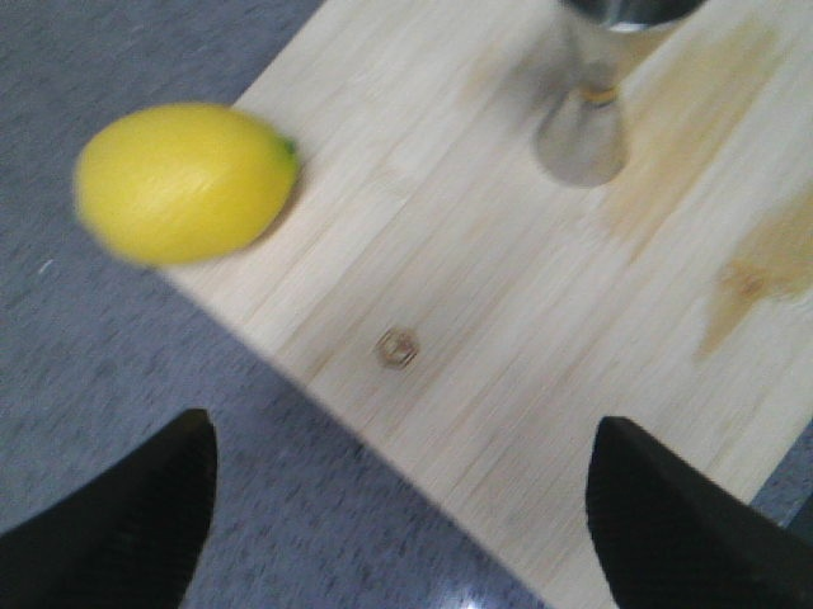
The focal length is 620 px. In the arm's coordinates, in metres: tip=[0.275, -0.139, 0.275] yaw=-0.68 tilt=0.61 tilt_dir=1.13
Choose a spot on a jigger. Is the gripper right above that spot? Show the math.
Jigger: at (614, 34)
Going straight down, the gripper lands at: (452, 442)
Error right in the picture ≈ 0.051 m
Error up in the picture ≈ 0.118 m
Picture right, in the arm's axes = (cos(yaw), sin(yaw)) = (cos(-0.68), sin(-0.68)) = (0.778, -0.629)
Picture up, in the arm's axes = (-sin(yaw), cos(yaw)) = (0.629, 0.778)
Move = error right · picture right + error up · picture up = 0.051 · (0.778, -0.629) + 0.118 · (0.629, 0.778) = (0.114, 0.060) m
Target = tip + move = (0.275, -0.139) + (0.114, 0.060) = (0.389, -0.079) m
Distance to move = √(0.114² + 0.060²) = 0.129 m
Lined up (within 0.02 m)? 0.129 ≥ 0.02, so no
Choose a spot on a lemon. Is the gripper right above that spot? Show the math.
Lemon: at (182, 183)
Going straight down, the gripper lands at: (452, 442)
Error right in the picture ≈ -0.096 m
Error up in the picture ≈ 0.091 m
Picture right, in the arm's axes = (cos(yaw), sin(yaw)) = (cos(-0.68), sin(-0.68)) = (0.778, -0.629)
Picture up, in the arm's axes = (-sin(yaw), cos(yaw)) = (0.629, 0.778)
Move = error right · picture right + error up · picture up = -0.096 · (0.778, -0.629) + 0.091 · (0.629, 0.778) = (-0.017, 0.131) m
Target = tip + move = (0.275, -0.139) + (-0.017, 0.131) = (0.258, -0.008) m
Distance to move = √((-0.017)² + 0.131²) = 0.132 m
Lined up (within 0.02 m)? 0.132 ≥ 0.02, so no
